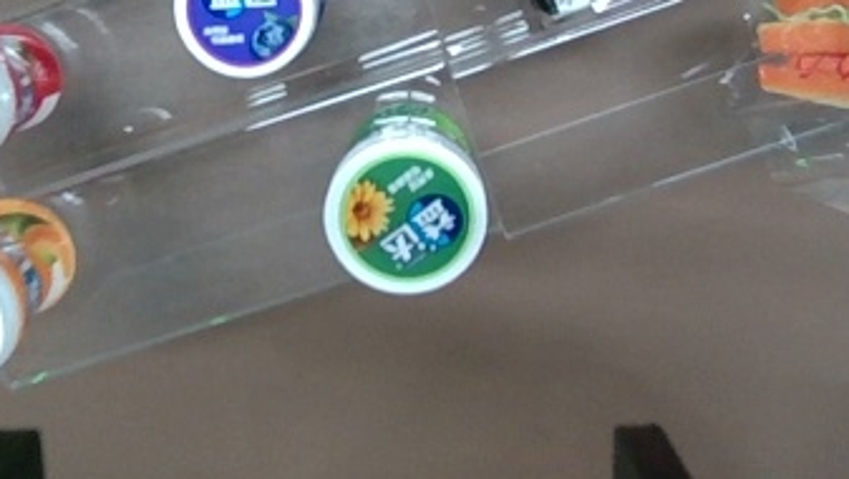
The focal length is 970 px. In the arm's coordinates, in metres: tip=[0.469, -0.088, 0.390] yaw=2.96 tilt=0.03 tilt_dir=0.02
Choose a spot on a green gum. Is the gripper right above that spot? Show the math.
Green gum: at (406, 205)
Where the gripper would land: (390, 192)
Gap right in the picture ≈ 0.005 m
Gap up in the picture ≈ -0.004 m
Picture right, in the arm's axes = (cos(yaw), sin(yaw)) = (cos(2.96), sin(2.96)) = (-0.984, 0.181)
Picture up, in the arm's axes = (-sin(yaw), cos(yaw)) = (-0.181, -0.984)
Move = gap right × picture right + gap up × picture up = 0.005 × (-0.984, 0.181) + (-0.004) × (-0.181, -0.984) = (-0.004, 0.005) m
Target = tip + move = (0.469, -0.088) + (-0.004, 0.005) = (0.465, -0.083) m
Length of the move = √((-0.004)² + 0.005²) = 0.006 m
Lined up (within 0.02 m)? 0.006 < 0.02, so yes
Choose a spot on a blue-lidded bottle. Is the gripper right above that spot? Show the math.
Blue-lidded bottle: at (250, 6)
Where the gripper would land: (390, 192)
Gap right in the picture ≈ -0.057 m
Gap up in the picture ≈ 0.061 m
Picture right, in the arm's axes = (cos(yaw), sin(yaw)) = (cos(2.96), sin(2.96)) = (-0.984, 0.181)
Picture up, in the arm's axes = (-sin(yaw), cos(yaw)) = (-0.181, -0.984)
Move = gap right × picture right + gap up × picture up = -0.057 × (-0.984, 0.181) + 0.061 × (-0.181, -0.984) = (0.045, -0.070) m
Target = tip + move = (0.469, -0.088) + (0.045, -0.070) = (0.514, -0.158) m
Length of the move = √(0.045² + (-0.070)²) = 0.083 m
Lined up (within 0.02 m)? 0.083 ≥ 0.02, so no
